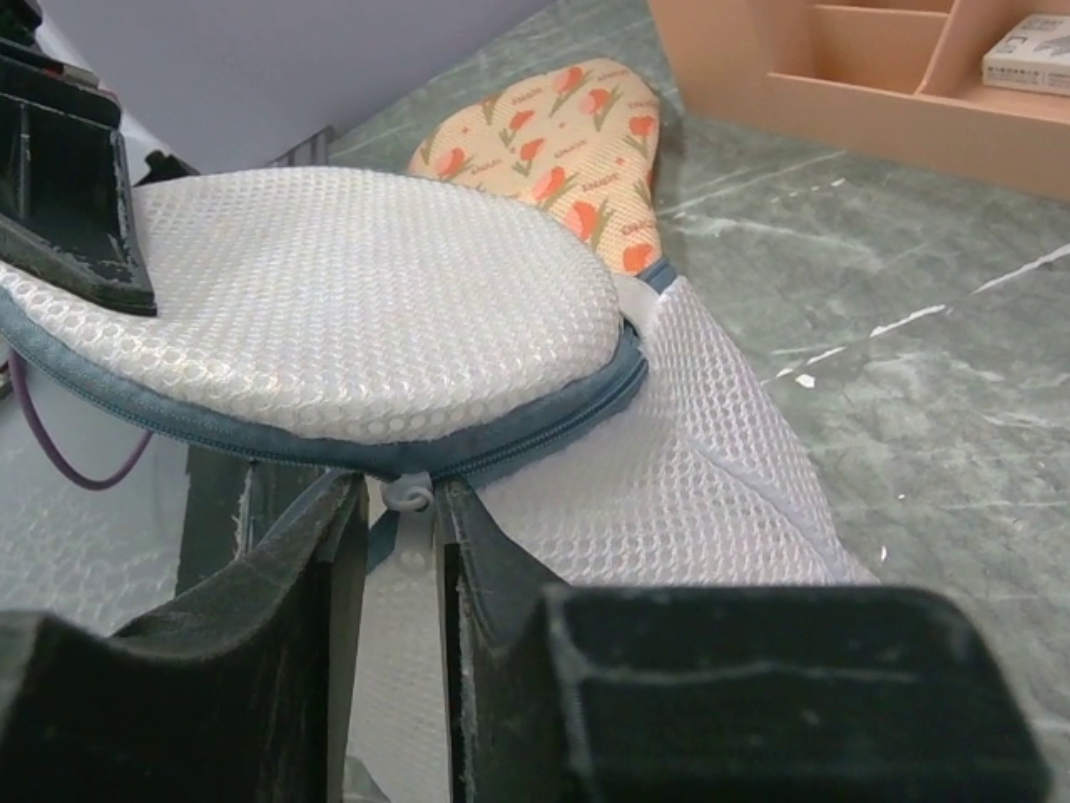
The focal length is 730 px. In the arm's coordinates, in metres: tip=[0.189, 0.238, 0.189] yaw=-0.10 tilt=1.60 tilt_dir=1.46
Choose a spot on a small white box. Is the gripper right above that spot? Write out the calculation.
Small white box: pixel (1059, 57)
Going straight down, the gripper lands at: (401, 489)
Error right in the picture ≈ 0.232 m
Error up in the picture ≈ 0.224 m
Picture right, in the arm's axes = (cos(yaw), sin(yaw)) = (cos(-0.10), sin(-0.10)) = (0.995, -0.100)
Picture up, in the arm's axes = (-sin(yaw), cos(yaw)) = (0.100, 0.995)
Move = error right × picture right + error up × picture up = 0.232 × (0.995, -0.100) + 0.224 × (0.100, 0.995) = (0.253, 0.200) m
Target = tip + move = (0.189, 0.238) + (0.253, 0.200) = (0.442, 0.438) m
Length of the move = √(0.253² + 0.200²) = 0.323 m
Lined up (within 0.02 m)? 0.323 ≥ 0.02, so no
